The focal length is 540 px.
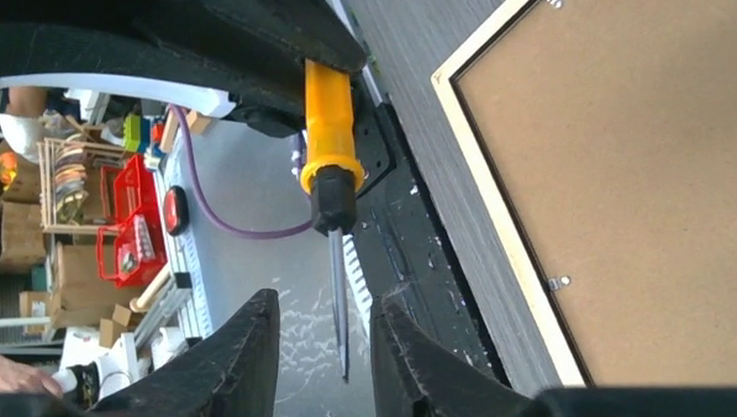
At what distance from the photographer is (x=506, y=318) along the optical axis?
417 mm

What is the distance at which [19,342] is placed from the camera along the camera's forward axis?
3225mm

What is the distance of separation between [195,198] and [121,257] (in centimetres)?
254.5

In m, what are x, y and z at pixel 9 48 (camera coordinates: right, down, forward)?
(-0.095, -0.042, 0.136)

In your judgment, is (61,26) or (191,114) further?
(191,114)

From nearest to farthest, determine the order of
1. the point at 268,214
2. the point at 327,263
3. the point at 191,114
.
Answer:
1. the point at 327,263
2. the point at 268,214
3. the point at 191,114

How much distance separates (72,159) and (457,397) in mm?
3868

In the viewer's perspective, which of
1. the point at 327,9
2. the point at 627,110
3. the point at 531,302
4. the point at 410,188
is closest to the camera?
the point at 327,9

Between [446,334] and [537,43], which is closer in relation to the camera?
[537,43]

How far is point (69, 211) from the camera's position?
3290 mm

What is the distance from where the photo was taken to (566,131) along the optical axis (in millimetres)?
381

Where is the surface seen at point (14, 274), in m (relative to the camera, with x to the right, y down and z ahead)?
(-2.403, 0.445, 3.433)

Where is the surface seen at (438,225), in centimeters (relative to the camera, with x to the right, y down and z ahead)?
(6.2, 1.5, 48.2)

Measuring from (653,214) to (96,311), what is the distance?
3416 mm

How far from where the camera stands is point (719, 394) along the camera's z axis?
0.036 meters

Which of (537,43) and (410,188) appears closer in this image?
(537,43)

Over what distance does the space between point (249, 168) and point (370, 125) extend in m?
0.264

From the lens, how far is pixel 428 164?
0.490m

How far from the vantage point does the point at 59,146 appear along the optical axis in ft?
11.207

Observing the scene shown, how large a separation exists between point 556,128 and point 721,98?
0.100 metres

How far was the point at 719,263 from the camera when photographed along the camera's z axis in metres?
0.305

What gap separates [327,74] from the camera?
18.6cm

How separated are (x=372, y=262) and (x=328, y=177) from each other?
38.1cm
